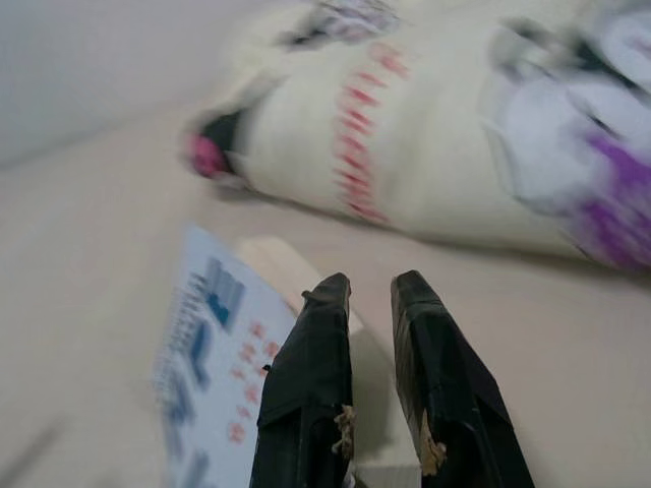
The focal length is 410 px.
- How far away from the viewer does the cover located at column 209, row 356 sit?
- 8.6 inches
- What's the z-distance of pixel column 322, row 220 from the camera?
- 12.4 inches
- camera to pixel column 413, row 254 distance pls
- 10.0 inches
